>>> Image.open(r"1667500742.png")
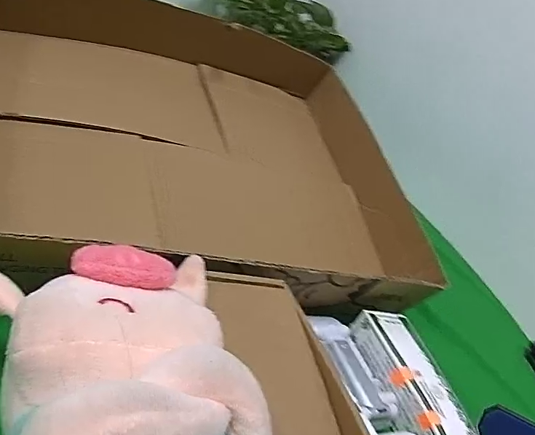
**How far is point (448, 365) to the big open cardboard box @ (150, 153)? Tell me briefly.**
About 35.7 cm apart.

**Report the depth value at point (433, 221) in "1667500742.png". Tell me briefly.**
Looks like 92.1 cm.

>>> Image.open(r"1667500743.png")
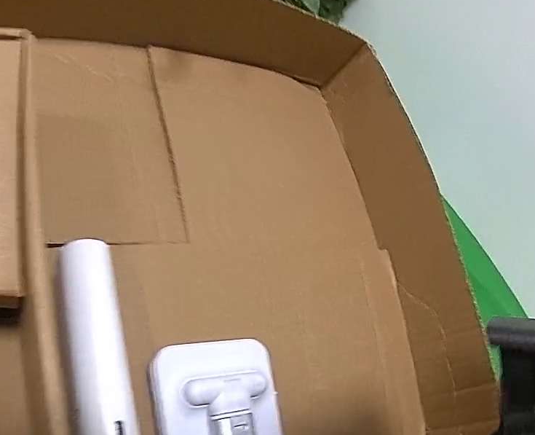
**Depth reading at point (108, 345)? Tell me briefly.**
About 15.8 cm from the camera.

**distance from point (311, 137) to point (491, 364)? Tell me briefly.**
I get 21.3 cm.

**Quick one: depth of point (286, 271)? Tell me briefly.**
27.6 cm or so.

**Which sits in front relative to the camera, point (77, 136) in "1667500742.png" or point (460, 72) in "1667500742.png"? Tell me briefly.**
Should be point (77, 136) in "1667500742.png".

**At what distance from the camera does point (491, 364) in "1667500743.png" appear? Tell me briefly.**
26.2 cm.

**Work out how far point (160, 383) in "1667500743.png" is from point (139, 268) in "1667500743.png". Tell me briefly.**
Roughly 6.3 cm in a straight line.

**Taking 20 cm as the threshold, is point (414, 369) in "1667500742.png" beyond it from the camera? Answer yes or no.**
Yes

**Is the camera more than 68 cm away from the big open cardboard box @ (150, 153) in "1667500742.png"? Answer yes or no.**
No

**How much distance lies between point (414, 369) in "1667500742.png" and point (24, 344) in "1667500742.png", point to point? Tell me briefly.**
Somewhere around 28.0 cm.

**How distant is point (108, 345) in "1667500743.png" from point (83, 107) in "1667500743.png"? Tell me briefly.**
About 15.8 cm.

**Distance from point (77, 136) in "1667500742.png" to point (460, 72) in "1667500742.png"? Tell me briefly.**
85.2 cm or so.

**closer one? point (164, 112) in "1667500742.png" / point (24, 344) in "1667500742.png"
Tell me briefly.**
Point (24, 344) in "1667500742.png" is closer.

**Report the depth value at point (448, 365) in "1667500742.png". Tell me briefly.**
It's roughly 42.6 cm from the lens.

